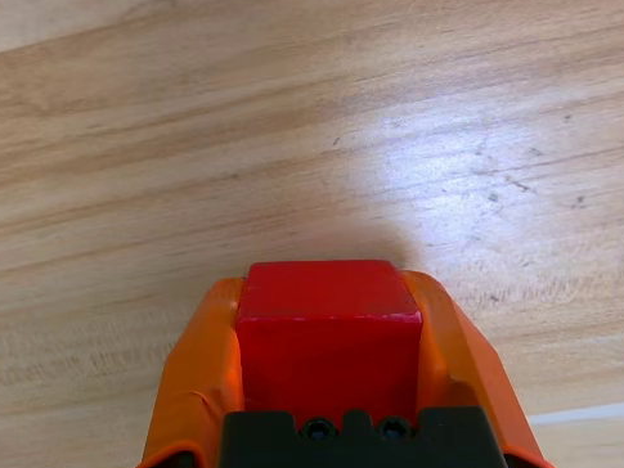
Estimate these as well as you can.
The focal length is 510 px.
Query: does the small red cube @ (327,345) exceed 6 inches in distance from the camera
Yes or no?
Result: No.
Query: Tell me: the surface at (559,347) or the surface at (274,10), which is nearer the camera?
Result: The surface at (274,10).
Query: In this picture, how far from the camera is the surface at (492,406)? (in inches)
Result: 3 inches.
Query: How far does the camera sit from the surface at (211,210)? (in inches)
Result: 6 inches.
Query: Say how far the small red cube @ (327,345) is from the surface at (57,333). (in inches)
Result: 4 inches.
